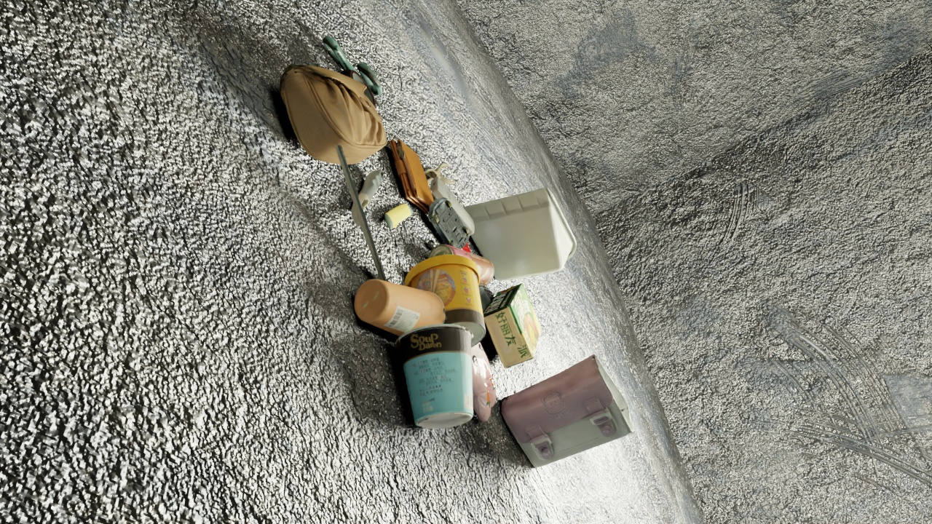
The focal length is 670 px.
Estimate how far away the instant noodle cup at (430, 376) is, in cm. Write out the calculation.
Opposite edges: (436, 325), (436, 428)
Real size across the view ≈ 14.1 cm
Size in pixels = 428 - 325 = 103 px
Depth = focal length · real size / size in pixels = 670 · 14.1 / 103 = 91.7 cm
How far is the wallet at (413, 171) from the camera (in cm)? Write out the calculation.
Opposite edges: (399, 140), (424, 212)
Real size across the view ≈ 14.7 cm
Size in pixels = √((424 - 399)² + (212 - 140)²) = 76 px
Depth = focal length · real size / size in pixels = 670 · 14.7 / 76 = 129.6 cm
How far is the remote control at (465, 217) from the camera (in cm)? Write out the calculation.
Opposite edges: (430, 178), (473, 234)
Real size across the view ≈ 14.5 cm
Size in pixels = √((473 - 430)² + (234 - 178)²) = 71 px
Depth = focal length · real size / size in pixels = 670 · 14.5 / 71 = 136.8 cm
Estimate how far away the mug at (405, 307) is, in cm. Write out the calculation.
Opposite edges: (354, 299), (444, 322)
Real size across the view ≈ 12.8 cm
Size in pixels = √((444 - 354)² + (322 - 299)²) = 93 px
Depth = focal length · real size / size in pixels = 670 · 12.8 / 93 = 92.2 cm
